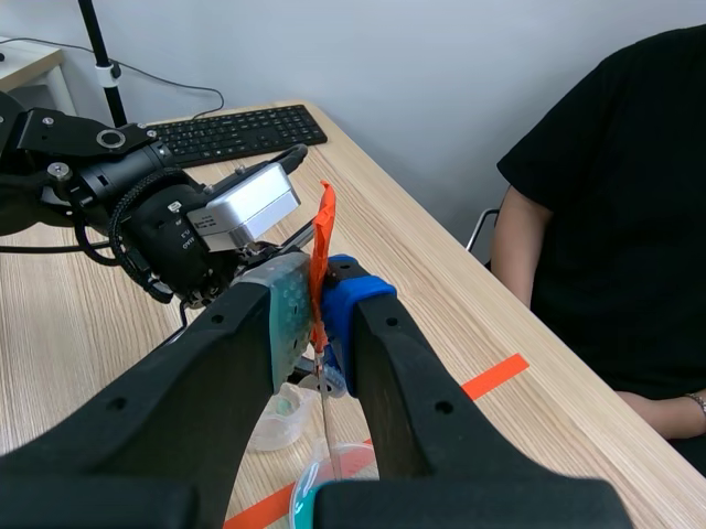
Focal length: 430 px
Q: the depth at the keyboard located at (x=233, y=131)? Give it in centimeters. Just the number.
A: 74.5
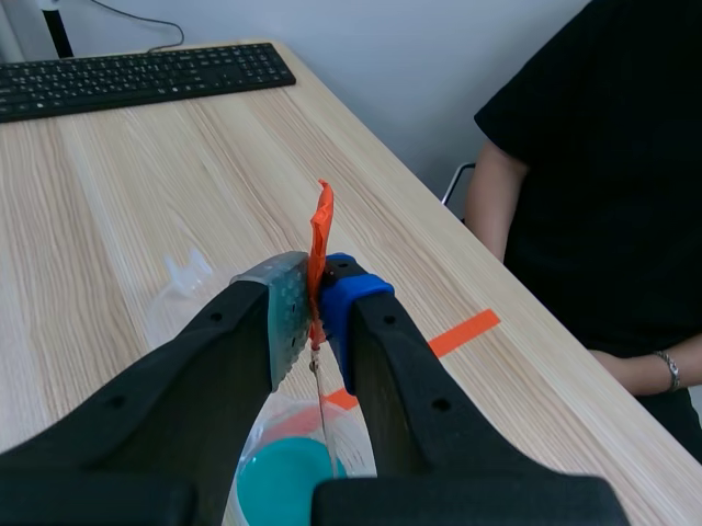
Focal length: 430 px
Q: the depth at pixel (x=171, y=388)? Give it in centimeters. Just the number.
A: 6.7
